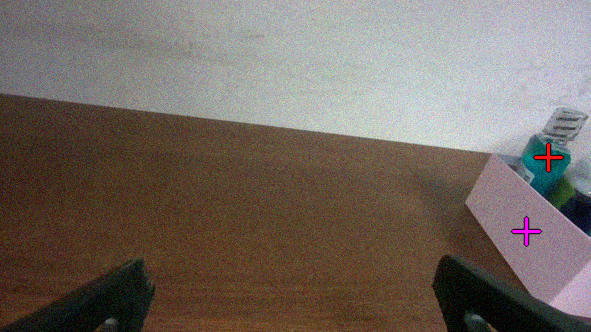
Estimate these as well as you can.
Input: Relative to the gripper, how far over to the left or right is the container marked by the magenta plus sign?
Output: Right by 27 cm.
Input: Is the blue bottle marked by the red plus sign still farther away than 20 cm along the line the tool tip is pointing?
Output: Yep.
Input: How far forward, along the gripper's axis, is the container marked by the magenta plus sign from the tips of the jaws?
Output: 21 cm.
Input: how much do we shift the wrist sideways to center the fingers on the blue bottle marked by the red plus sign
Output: Right by 31 cm.
